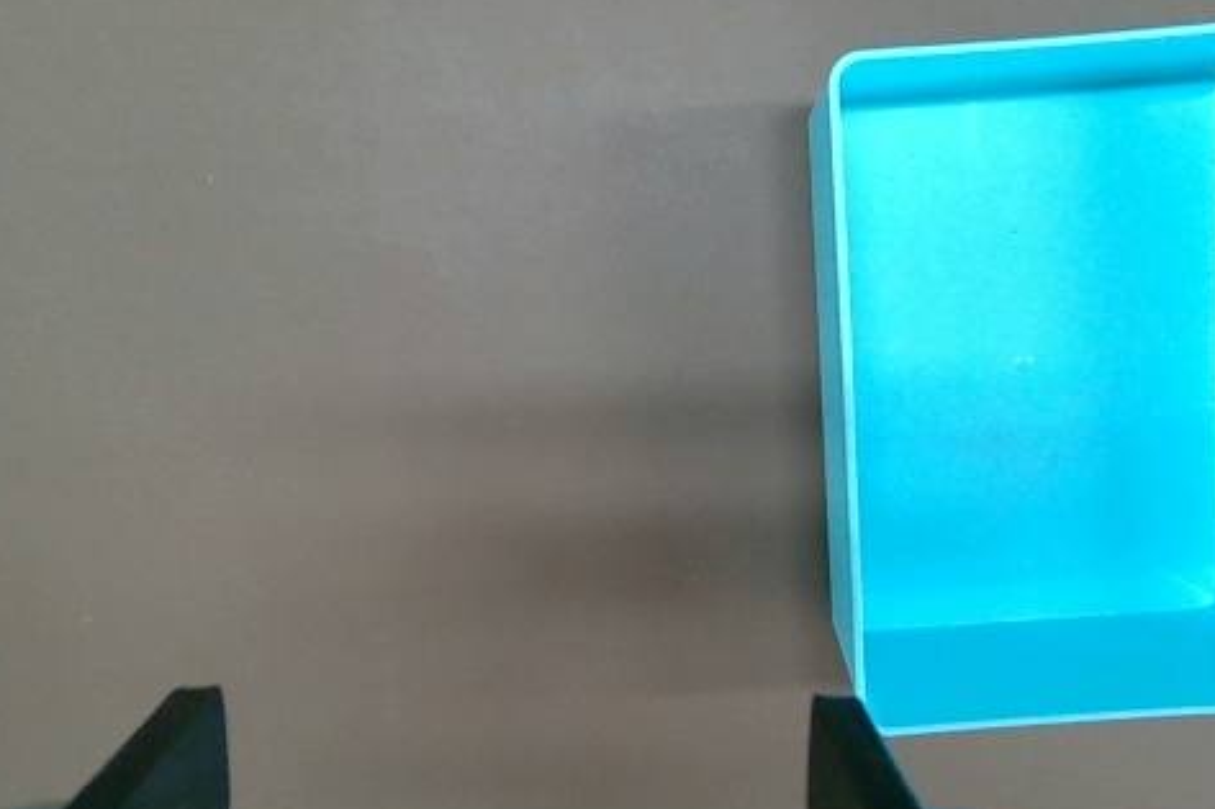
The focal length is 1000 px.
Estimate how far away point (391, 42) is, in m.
0.540
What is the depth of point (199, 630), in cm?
58.4
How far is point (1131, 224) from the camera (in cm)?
53.7
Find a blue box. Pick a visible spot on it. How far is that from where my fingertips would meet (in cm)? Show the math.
Where the fingertips would meet: at (526, 720), depth ≈ 16.4 cm
Blue box: at (1095, 250), depth ≈ 54.0 cm
Ahead = object depth - fingertip depth = 54.0 - 16.4 = 37.6 cm
Right of the fingertips ≈ 28.5 cm
Down from the fingertips ≈ -11.9 cm
Straight-line distance = √(ahead² + right² + down²) = √(37.6² + 28.5² + (-11.9)²) = 48.7 cm
